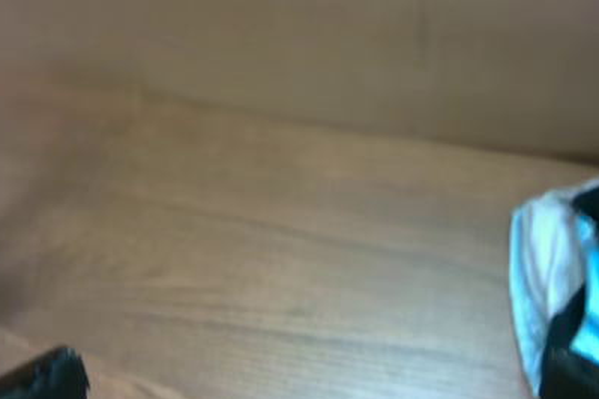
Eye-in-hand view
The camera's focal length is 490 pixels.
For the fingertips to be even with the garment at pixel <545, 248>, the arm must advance 329 mm.
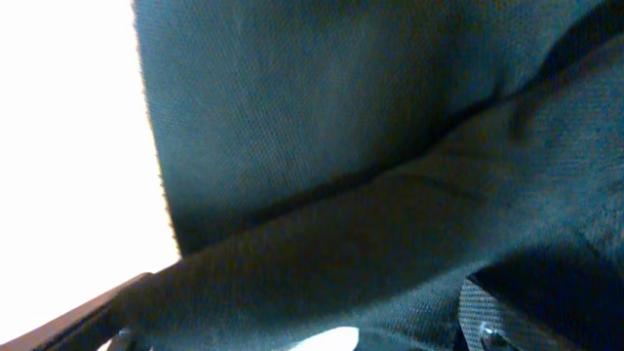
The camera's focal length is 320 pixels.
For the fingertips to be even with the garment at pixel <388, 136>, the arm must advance 18 mm.
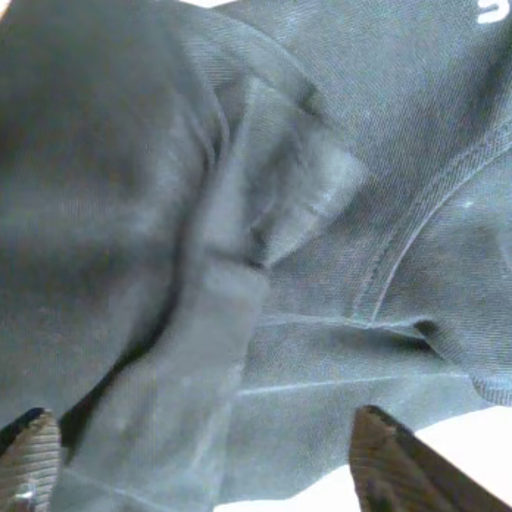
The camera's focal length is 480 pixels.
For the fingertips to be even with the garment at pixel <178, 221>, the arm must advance 78 mm.
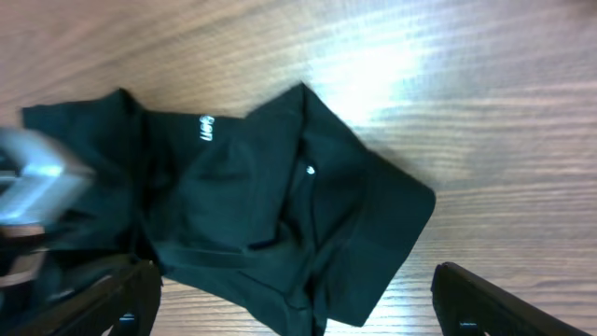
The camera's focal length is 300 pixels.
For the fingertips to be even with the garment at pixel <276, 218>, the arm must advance 154 mm.
